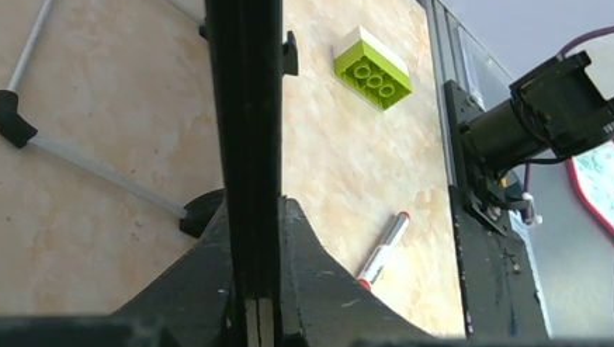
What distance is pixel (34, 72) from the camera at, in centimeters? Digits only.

27.1

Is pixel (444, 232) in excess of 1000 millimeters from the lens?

no

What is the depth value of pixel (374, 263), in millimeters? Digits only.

396

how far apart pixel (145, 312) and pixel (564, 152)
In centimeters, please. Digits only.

55.6

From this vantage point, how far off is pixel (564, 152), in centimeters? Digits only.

57.5

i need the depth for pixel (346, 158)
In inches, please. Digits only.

17.8

